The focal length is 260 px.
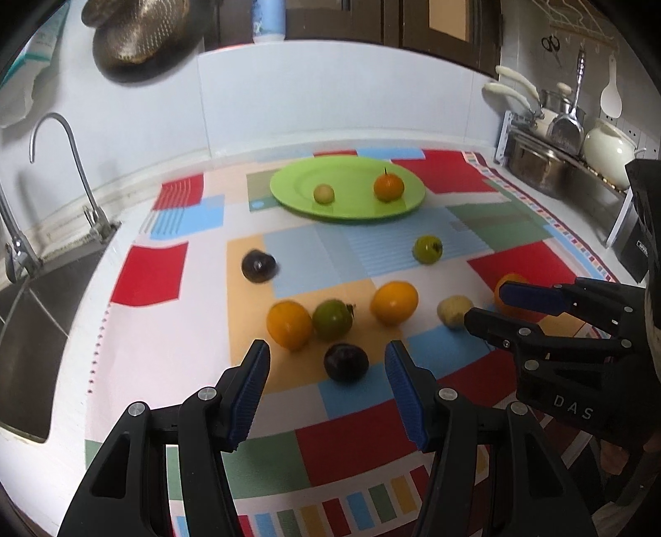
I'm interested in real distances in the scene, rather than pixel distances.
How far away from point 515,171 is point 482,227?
15.53 inches

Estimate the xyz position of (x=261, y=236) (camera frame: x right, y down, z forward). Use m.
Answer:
(-0.076, -0.035, 0.273)

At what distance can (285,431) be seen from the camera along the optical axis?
0.128 metres

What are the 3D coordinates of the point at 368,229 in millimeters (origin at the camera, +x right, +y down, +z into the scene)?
(43, -43, 282)

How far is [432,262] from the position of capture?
0.234m

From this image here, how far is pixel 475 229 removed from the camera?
29.4 centimetres

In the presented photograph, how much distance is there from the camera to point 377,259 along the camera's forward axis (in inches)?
9.63

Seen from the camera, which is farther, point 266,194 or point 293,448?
point 266,194

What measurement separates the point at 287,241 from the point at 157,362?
0.573ft

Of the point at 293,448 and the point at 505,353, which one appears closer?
the point at 293,448

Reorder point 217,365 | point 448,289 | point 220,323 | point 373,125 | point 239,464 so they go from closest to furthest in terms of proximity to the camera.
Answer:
point 239,464
point 217,365
point 220,323
point 448,289
point 373,125

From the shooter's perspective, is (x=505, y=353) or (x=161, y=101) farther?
(x=161, y=101)

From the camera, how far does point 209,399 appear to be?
68 millimetres

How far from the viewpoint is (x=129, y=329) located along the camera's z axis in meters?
0.171

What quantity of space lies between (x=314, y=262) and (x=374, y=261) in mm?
57

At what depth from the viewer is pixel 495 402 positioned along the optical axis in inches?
5.27

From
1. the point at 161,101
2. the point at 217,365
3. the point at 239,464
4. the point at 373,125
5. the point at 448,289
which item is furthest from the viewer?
the point at 373,125

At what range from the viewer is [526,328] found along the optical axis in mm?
98

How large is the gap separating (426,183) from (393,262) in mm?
228

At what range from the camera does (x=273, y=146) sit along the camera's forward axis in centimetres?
41.9

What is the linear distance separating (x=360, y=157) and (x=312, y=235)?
0.229 meters

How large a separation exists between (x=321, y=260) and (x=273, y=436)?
0.530 ft

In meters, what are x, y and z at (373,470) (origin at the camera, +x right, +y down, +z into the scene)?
(0.025, 0.114, 0.110)
